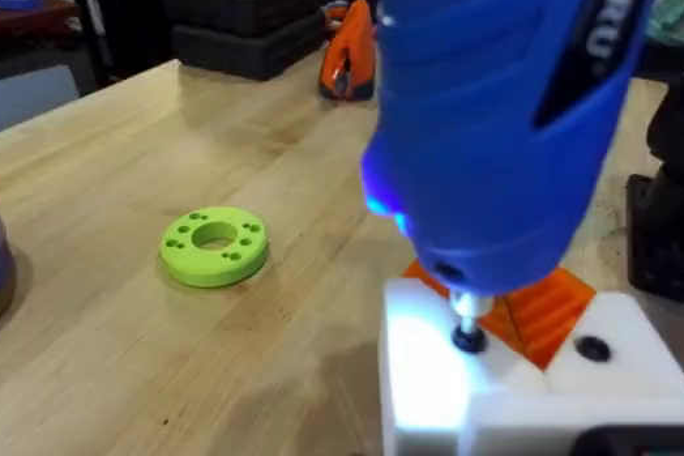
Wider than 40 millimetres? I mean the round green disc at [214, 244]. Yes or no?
yes
